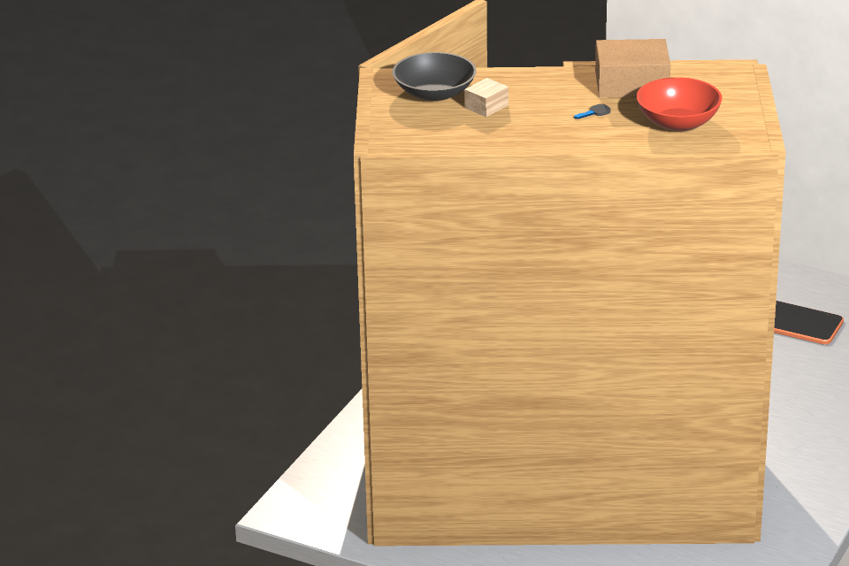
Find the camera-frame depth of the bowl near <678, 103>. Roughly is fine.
Approximately 3.0 m.
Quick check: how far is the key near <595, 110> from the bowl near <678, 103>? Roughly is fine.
Somewhere around 0.1 m.
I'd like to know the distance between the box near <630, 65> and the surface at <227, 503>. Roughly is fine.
Somewhere around 1.9 m.
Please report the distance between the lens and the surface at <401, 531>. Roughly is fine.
Maybe 3.2 m.
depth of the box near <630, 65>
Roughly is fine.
Estimated at 3.0 m.
